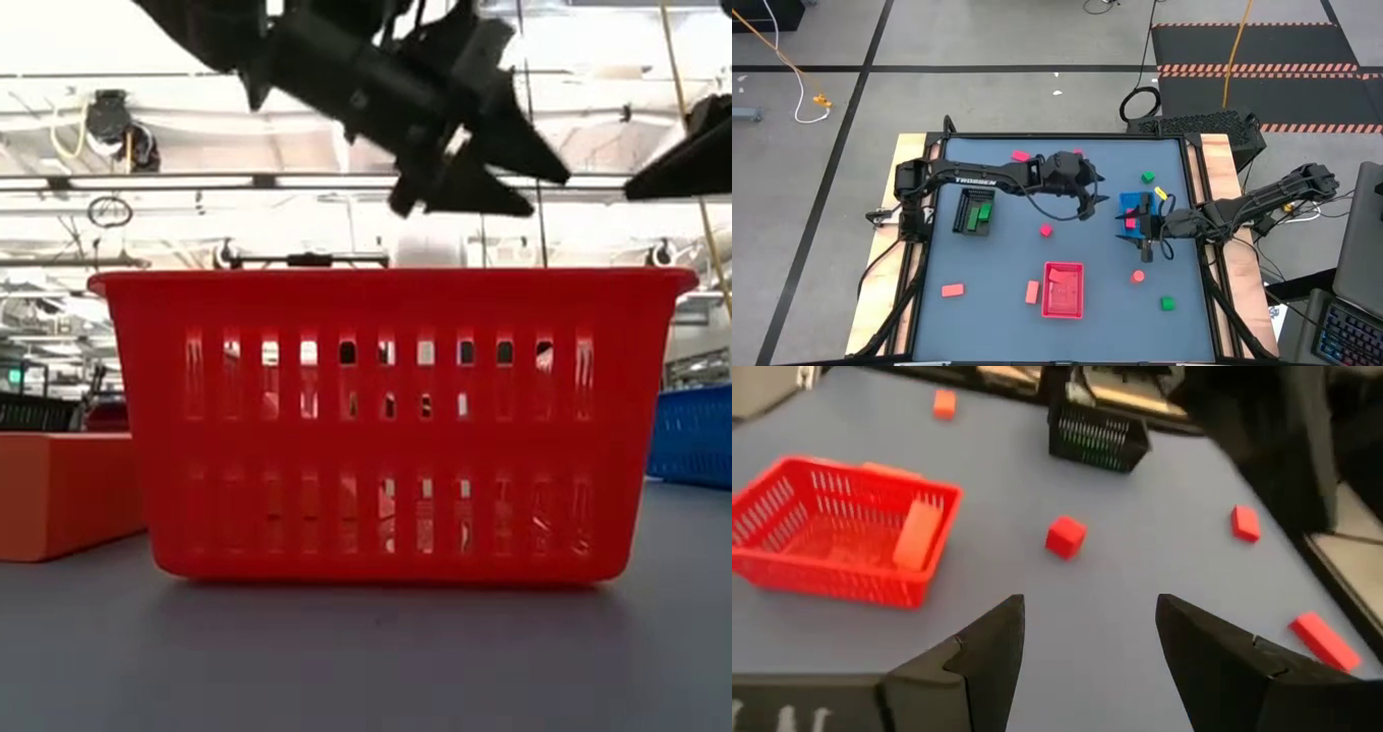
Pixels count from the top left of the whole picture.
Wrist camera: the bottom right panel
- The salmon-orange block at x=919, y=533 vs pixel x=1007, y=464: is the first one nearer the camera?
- yep
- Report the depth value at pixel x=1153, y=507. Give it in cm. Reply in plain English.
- The z-distance from the camera to pixel x=1153, y=507 is 44.5 cm.
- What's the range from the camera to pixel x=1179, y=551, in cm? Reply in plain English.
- Measured from the camera, pixel x=1179, y=551 is 39.4 cm away.
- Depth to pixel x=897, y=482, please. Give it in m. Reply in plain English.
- The camera sees pixel x=897, y=482 at a depth of 0.286 m.
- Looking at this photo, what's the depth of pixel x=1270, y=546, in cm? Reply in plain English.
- Pixel x=1270, y=546 has a depth from the camera of 44.8 cm.
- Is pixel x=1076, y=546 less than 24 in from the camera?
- yep
